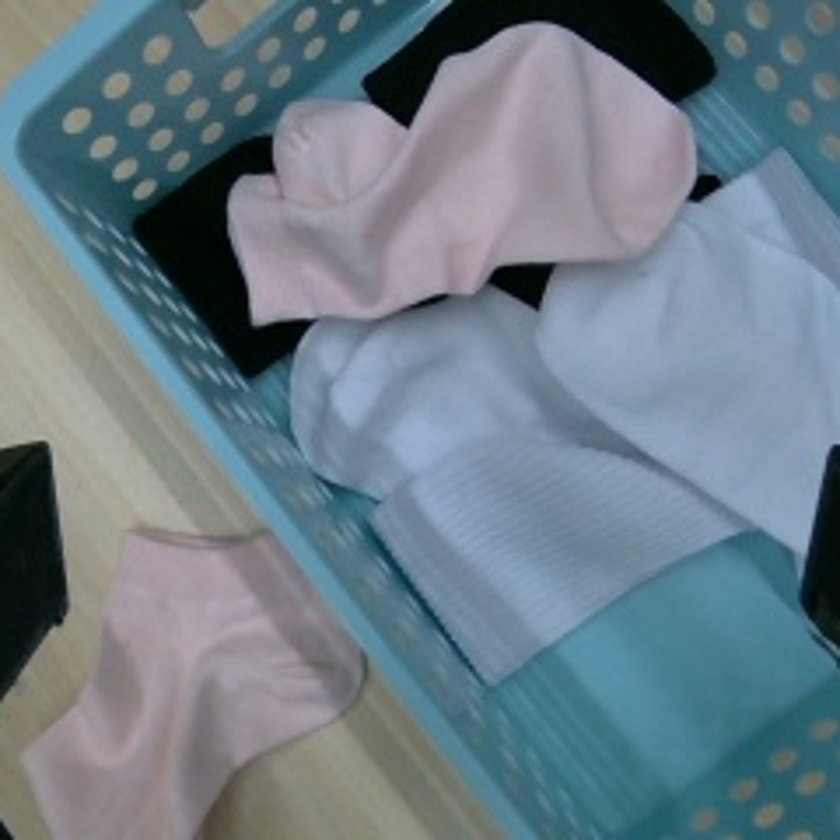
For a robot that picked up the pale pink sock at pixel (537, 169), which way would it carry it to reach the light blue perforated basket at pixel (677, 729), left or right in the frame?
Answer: Right.
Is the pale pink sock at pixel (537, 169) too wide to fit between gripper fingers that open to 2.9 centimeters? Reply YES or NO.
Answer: YES.
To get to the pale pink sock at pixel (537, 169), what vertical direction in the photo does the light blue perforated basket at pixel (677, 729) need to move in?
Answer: Up.
